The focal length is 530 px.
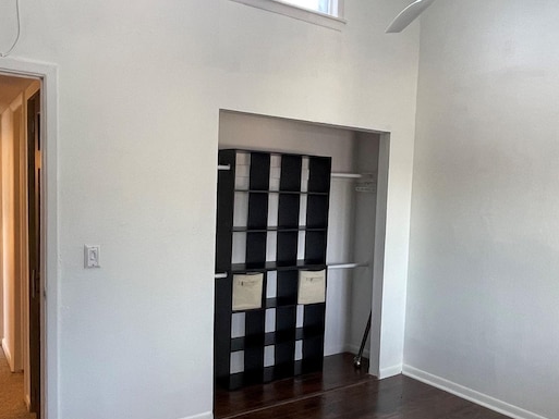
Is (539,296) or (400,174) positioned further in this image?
(400,174)

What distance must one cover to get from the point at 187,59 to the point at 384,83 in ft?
5.32

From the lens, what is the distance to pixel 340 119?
12.6ft

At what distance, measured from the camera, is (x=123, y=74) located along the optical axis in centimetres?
295

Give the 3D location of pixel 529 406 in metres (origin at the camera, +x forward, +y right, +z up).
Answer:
(3.45, 1.67, -1.32)

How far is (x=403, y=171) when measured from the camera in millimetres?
4260

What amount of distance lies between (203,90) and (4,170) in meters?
2.26

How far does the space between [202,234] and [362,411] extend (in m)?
1.64

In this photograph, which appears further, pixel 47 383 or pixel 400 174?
pixel 400 174

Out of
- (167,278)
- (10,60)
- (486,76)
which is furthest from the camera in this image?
(486,76)

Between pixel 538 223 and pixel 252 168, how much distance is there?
6.66 feet

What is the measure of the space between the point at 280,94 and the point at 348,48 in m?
0.71

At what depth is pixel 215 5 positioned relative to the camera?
3233mm

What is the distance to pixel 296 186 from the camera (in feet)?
14.0

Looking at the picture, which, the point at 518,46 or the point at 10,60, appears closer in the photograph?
the point at 10,60

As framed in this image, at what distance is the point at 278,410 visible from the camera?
3.58m

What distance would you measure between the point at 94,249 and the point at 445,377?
276cm

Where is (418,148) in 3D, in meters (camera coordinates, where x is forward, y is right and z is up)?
(4.26, 1.12, 0.49)

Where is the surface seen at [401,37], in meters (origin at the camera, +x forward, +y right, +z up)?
(4.14, 0.95, 1.34)

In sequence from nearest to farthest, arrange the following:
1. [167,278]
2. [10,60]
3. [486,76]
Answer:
[10,60]
[167,278]
[486,76]

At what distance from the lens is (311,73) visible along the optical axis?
3672 mm

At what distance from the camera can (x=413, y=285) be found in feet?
14.1

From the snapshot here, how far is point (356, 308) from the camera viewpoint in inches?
193
